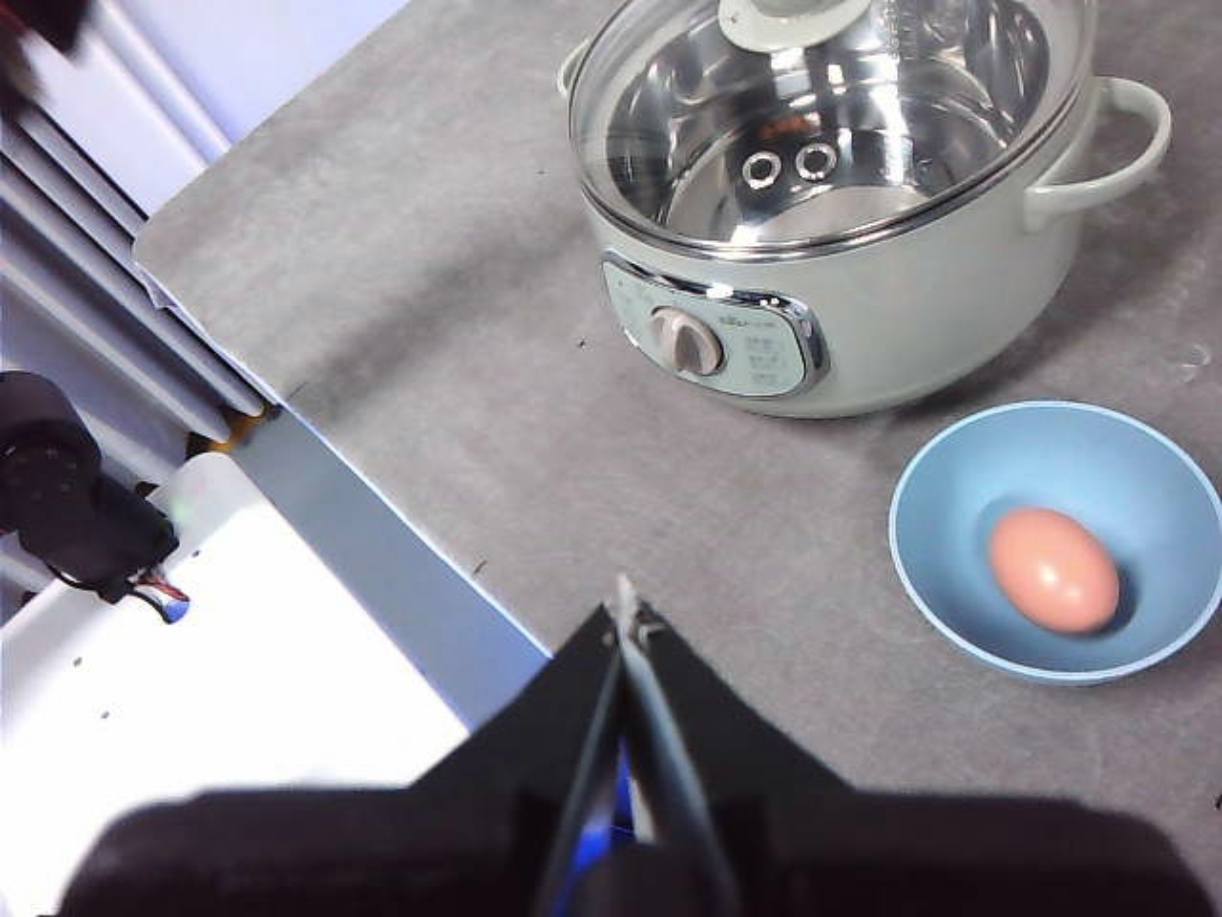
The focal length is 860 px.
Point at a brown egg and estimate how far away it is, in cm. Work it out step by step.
Location: (1054, 568)
Edges: (1020, 611), (1087, 530)
Size in the image = sqrt((1087 - 1020)^2 + (611 - 530)^2) = 105 px
True size ≈ 4.4 cm
Distance from the camera = focal length * true size / size in the image = 860 * 4.4 / 105 = 36.0 cm
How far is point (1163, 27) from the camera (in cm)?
52.8
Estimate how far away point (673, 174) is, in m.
0.468
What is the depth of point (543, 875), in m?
0.068
